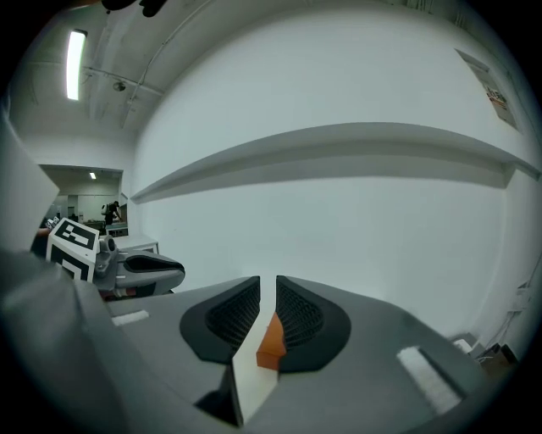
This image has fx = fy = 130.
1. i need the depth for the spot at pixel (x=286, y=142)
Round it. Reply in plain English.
The estimated depth of the spot at pixel (x=286, y=142) from the camera is 52 centimetres.
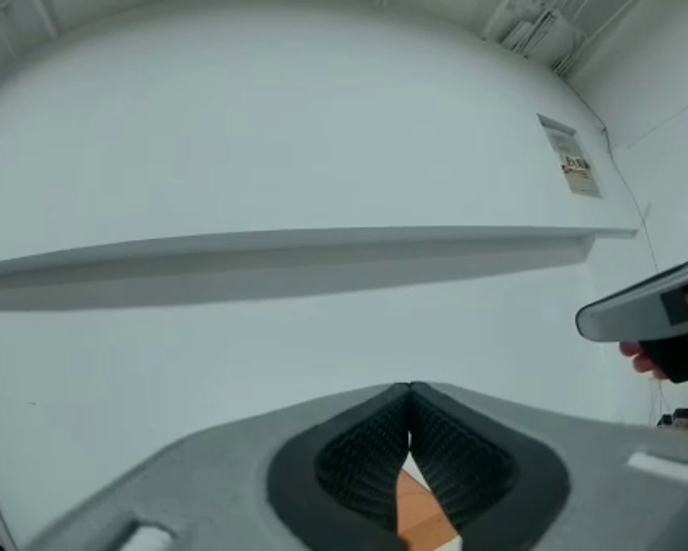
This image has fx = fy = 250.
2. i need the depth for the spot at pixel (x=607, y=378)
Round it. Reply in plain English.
The estimated depth of the spot at pixel (x=607, y=378) from the camera is 79 centimetres.
